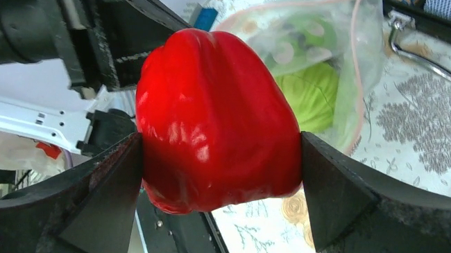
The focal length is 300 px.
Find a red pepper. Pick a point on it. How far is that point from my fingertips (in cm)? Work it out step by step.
Where the fingertips would meet: pixel (221, 137), depth ~ 14.9 cm
Red pepper: pixel (217, 125), depth ~ 11.8 cm
Forward = object depth - fingertip depth = 11.8 - 14.9 = -3.1 cm
Right of the fingertips ~ -0.2 cm
Down from the fingertips ~ -0.9 cm
Distance = sqrt(forward**2 + right**2 + down**2) = sqrt((-3.1)**2 + (-0.2)**2 + (-0.9)**2) = 3.2 cm
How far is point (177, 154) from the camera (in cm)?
12.3
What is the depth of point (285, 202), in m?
0.388
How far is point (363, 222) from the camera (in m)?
0.077
